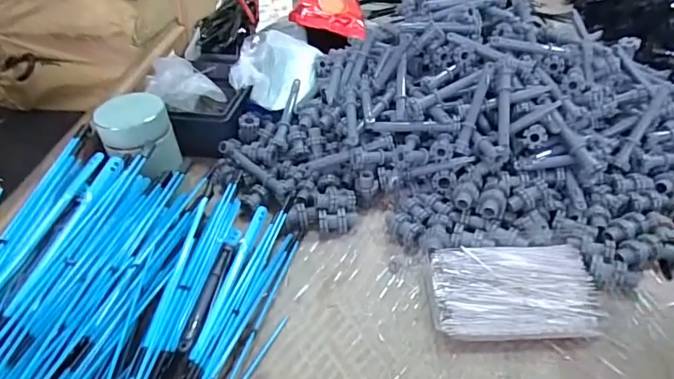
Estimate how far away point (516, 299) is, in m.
0.382
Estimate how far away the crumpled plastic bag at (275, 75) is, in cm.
57.5
